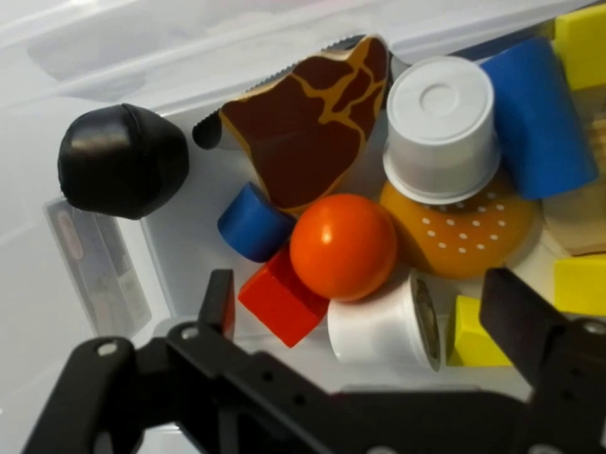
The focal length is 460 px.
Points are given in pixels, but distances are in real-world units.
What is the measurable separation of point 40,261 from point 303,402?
0.274 meters

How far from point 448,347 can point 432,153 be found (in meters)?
0.116

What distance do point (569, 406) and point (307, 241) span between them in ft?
0.450

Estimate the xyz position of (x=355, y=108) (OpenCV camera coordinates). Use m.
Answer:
(0.023, -0.052, 0.203)

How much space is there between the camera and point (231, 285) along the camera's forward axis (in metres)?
0.145

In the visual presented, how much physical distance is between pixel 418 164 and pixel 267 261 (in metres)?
0.103

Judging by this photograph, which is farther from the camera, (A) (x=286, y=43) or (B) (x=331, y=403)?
(A) (x=286, y=43)

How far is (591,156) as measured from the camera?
0.189m

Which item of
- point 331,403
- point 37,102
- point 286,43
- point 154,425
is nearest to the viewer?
point 331,403

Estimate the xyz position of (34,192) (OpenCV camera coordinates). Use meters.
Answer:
(-0.169, -0.022, 0.281)

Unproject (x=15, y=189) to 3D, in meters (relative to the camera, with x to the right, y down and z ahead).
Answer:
(-0.182, -0.024, 0.283)

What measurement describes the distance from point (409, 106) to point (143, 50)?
0.150 meters

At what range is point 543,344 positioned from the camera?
129mm

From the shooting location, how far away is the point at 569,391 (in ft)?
0.293

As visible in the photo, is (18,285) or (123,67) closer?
(123,67)

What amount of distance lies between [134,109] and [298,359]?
170 millimetres

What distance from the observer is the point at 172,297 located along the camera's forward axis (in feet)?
0.920

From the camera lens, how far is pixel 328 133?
0.693 feet

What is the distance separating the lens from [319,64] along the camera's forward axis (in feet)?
0.647

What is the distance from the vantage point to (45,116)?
264 mm

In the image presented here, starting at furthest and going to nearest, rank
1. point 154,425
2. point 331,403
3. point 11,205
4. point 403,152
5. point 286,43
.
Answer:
point 11,205 → point 286,43 → point 403,152 → point 154,425 → point 331,403

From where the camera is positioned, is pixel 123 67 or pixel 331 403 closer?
pixel 331 403

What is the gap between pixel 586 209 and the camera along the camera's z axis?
216 mm
